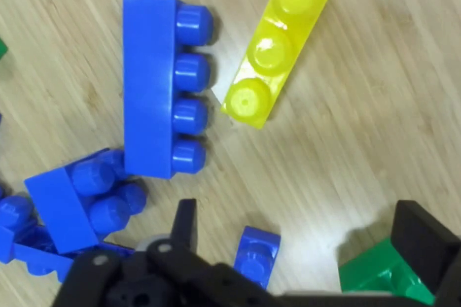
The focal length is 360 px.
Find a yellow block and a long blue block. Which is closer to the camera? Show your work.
Yellow block: at (277, 59), depth: about 21.3 cm
Long blue block: at (149, 89), depth: about 26.1 cm
Comparison: 21.3 < 26.1
Closer to the camera: yellow block
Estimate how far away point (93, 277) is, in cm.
9.9
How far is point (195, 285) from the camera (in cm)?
9.1
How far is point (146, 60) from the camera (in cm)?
25.3
